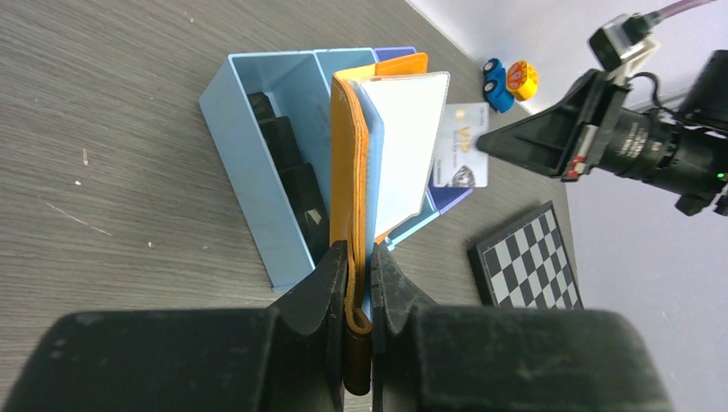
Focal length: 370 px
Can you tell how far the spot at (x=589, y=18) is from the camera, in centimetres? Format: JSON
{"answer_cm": 58.7}
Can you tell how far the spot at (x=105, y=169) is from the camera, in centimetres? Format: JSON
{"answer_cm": 23.7}
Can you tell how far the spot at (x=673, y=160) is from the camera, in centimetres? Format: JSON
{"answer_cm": 31.6}
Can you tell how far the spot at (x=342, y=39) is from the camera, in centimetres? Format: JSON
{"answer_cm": 42.5}
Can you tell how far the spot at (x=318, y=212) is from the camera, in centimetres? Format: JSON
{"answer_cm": 31.8}
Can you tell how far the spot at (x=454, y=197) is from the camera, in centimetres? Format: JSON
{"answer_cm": 38.5}
